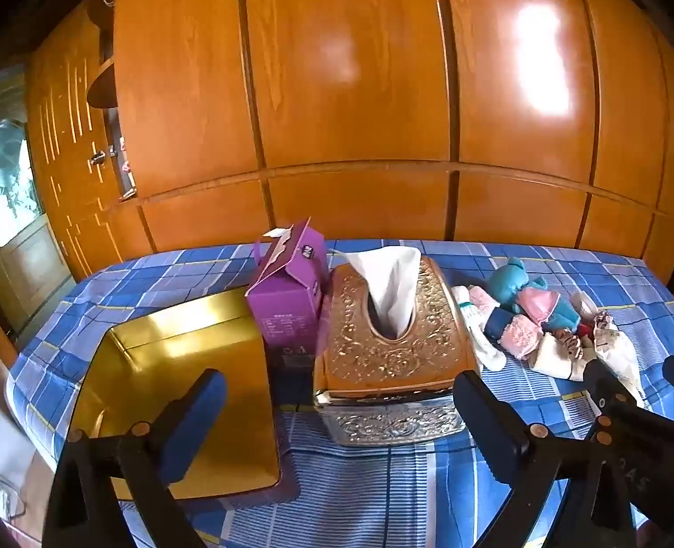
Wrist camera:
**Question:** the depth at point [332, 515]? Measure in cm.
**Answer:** 15.2 cm

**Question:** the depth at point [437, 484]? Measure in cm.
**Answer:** 16.2 cm

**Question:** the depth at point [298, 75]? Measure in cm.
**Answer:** 40.3 cm

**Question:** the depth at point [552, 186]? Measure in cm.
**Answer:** 44.4 cm

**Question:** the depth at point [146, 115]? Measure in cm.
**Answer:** 44.1 cm

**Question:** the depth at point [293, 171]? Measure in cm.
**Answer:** 51.4 cm

